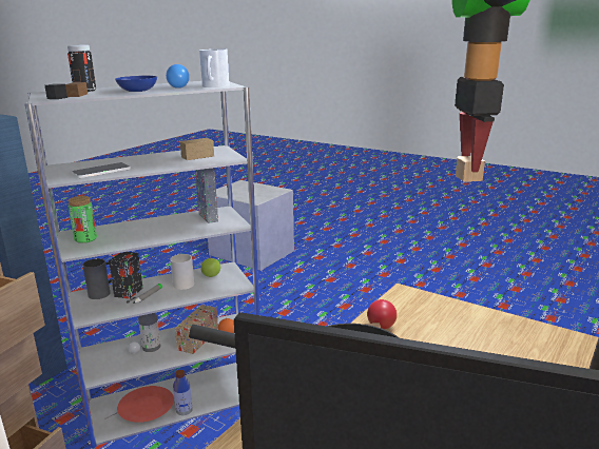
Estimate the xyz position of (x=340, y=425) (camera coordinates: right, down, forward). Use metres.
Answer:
(0.023, 0.115, 0.317)

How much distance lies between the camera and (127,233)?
171.0 centimetres

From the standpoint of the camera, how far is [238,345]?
12.63 inches

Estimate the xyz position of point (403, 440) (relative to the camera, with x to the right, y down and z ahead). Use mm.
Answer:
(57, 119, 306)

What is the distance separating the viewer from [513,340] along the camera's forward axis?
3.348 ft

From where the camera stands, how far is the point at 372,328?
0.893 metres

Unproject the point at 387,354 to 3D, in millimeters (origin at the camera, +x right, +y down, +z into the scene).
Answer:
(46, 68, 291)

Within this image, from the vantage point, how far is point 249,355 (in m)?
0.321

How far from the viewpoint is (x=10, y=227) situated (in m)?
1.846

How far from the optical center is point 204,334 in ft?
2.745

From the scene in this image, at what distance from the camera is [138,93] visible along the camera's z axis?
150.5 centimetres

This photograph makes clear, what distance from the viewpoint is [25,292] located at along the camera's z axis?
139.1 cm
